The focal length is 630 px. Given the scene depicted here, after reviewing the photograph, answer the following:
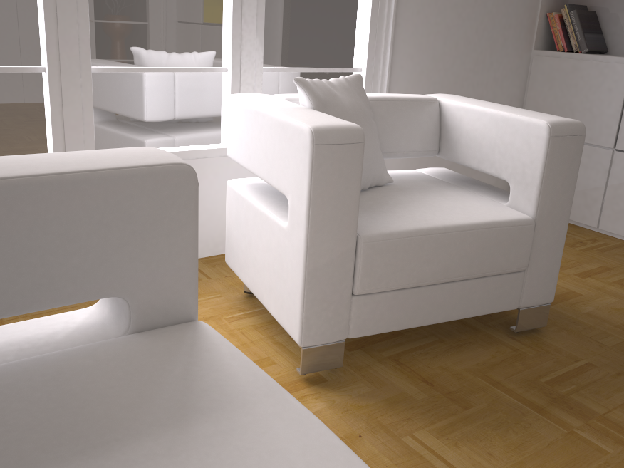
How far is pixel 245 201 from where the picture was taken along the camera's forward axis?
2.36 metres

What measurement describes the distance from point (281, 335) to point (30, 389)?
1370mm

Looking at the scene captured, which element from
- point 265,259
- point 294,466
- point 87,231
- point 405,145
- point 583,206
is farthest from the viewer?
point 583,206

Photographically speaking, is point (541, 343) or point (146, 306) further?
point (541, 343)

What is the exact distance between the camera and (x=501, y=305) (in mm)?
2359

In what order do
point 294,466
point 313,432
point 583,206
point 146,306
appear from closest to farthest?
1. point 294,466
2. point 313,432
3. point 146,306
4. point 583,206

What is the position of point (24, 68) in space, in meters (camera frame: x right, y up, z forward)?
(-1.10, 0.64, 2.39)

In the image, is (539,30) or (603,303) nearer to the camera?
(603,303)

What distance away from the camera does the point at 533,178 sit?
228 centimetres

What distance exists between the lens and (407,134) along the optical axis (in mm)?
2658

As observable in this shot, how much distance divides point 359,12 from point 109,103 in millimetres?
1379

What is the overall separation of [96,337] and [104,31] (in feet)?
5.49

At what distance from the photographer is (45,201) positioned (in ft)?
3.58

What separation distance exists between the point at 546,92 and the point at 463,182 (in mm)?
1624

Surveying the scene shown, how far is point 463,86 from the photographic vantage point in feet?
12.3

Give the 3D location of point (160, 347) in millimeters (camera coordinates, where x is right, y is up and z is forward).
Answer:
(-289, -217, 1204)

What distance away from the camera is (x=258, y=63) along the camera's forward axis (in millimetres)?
2925

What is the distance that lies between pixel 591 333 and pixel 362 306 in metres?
1.07

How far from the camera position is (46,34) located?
2364mm

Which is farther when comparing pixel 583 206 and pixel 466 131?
pixel 583 206

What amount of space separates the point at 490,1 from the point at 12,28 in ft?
8.57

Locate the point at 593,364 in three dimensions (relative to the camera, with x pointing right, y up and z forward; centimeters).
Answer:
(101, -47, 231)

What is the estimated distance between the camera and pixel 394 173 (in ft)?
9.18
